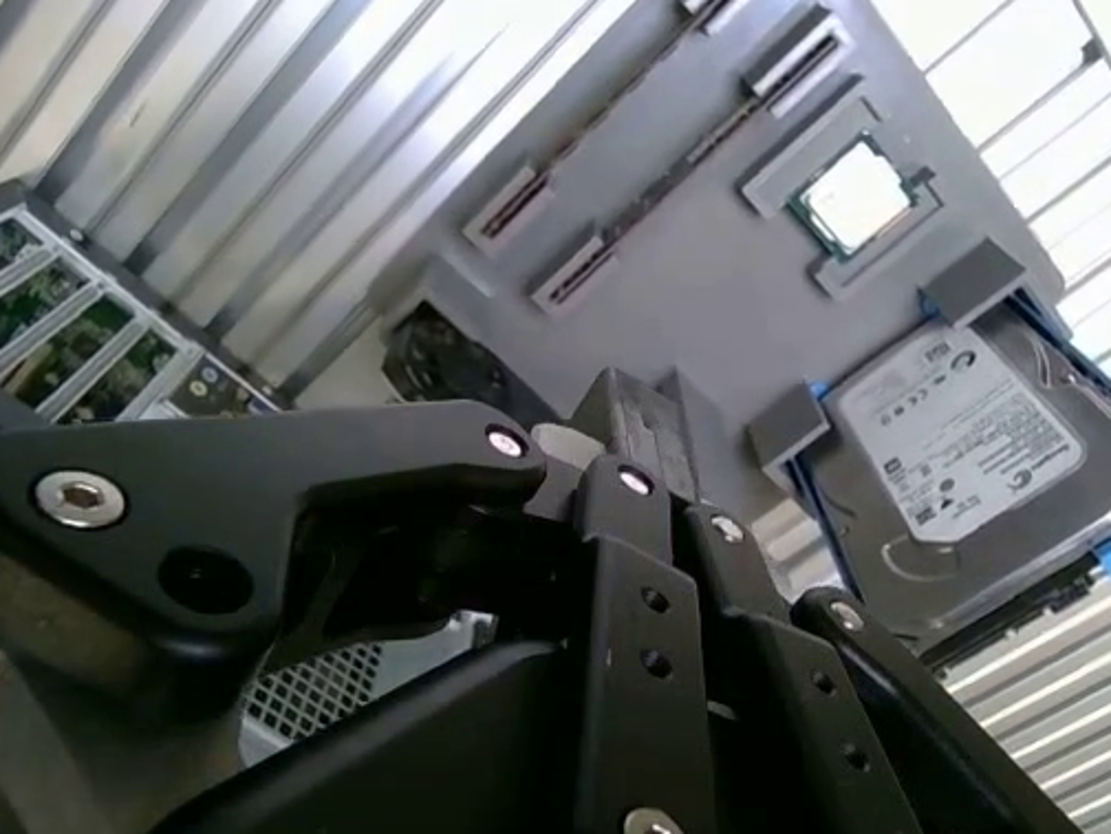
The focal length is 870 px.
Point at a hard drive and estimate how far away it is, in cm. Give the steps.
Location: (975, 464)
Endpoints: (844, 564), (1094, 386)
Size in pixels = sqrt((1094 - 844)^2 + (564 - 386)^2) = 307 px
True size: about 10.0 cm
Depth = focal length * true size / size in pixels = 870 * 10.0 / 307 = 28.3 cm
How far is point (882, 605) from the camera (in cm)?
28.8
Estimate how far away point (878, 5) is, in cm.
31.1
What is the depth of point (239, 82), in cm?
32.1
